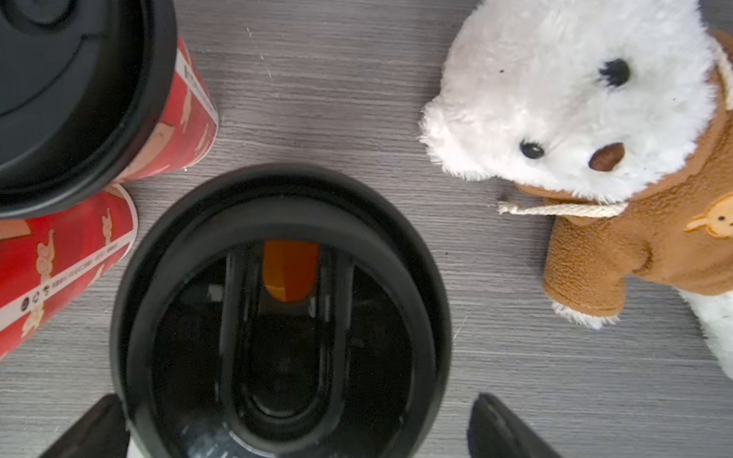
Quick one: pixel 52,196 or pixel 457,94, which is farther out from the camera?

pixel 457,94

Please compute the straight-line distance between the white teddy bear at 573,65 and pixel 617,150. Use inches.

1.6

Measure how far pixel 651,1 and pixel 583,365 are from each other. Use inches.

9.1

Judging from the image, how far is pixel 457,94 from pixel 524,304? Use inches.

6.2

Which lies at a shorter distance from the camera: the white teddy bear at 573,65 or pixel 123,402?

pixel 123,402

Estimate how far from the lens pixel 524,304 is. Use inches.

12.2

